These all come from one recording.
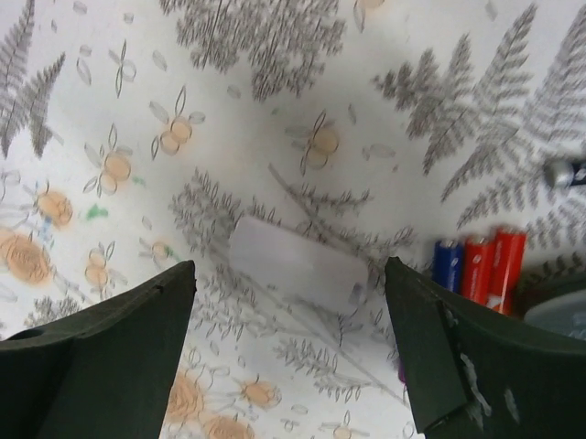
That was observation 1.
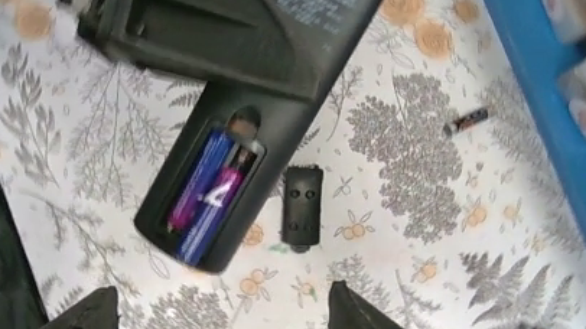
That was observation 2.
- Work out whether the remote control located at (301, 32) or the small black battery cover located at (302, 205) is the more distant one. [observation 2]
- I'd go with the small black battery cover.
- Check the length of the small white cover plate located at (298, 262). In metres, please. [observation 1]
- About 0.066 m.
